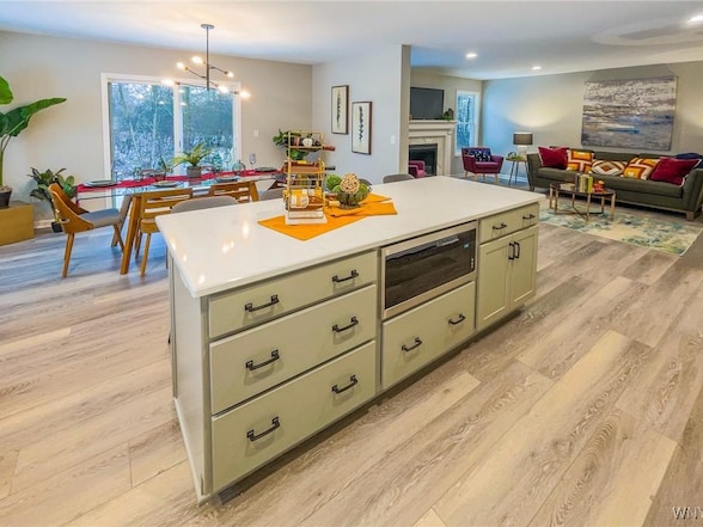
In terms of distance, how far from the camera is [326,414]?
1874 millimetres

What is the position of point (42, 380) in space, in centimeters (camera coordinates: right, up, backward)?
(-165, -63, -241)

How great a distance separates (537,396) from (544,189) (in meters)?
7.29

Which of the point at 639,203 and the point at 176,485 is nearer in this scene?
the point at 176,485

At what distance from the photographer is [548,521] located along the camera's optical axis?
5.14ft

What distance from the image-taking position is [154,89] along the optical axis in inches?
254

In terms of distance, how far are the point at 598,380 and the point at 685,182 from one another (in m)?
5.63

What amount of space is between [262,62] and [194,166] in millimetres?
3518

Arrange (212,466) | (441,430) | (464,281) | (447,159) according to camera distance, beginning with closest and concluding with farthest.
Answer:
(212,466) → (441,430) → (464,281) → (447,159)

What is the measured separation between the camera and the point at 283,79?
7.63 m

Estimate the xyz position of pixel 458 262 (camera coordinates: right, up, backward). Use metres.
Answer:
(0.59, 0.01, -2.43)

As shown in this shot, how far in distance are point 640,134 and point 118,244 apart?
8572 mm

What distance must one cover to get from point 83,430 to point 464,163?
9041mm

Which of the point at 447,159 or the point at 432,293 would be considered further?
the point at 447,159

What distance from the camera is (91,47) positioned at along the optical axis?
19.1 feet

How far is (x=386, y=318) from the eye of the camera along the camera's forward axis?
2.05 meters

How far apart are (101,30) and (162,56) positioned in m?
1.22

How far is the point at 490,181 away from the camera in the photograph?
10.1 metres

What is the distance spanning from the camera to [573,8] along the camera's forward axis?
4058 mm

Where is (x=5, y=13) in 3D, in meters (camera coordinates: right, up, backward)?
(-3.44, 2.49, -4.50)

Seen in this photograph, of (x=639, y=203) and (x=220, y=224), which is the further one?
(x=639, y=203)

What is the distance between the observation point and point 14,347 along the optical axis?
2.76 metres

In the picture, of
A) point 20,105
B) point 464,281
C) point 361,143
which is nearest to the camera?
point 464,281
